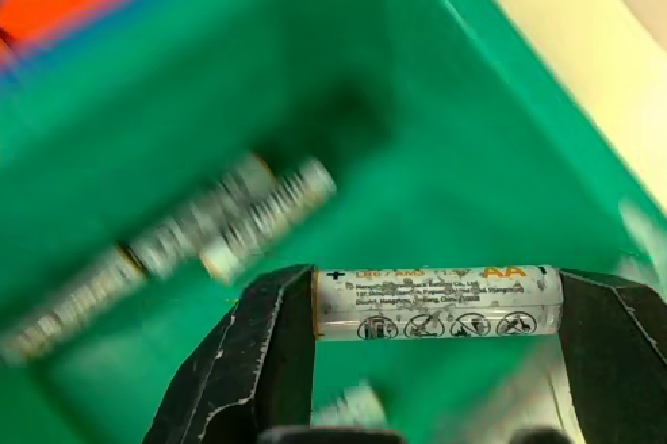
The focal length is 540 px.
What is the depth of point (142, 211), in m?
0.158
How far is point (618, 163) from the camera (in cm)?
11.0
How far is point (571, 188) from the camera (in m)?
0.112
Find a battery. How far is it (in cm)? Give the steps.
Pixel: (437, 305)
Endpoints: (314, 307), (562, 300)
Apparent size = √((562 − 314)² + (307 − 300)²) = 248 px
True size ≈ 4.9 cm
Depth = focal length × true size ÷ apparent size = 540 × 4.9 ÷ 248 = 10.7 cm
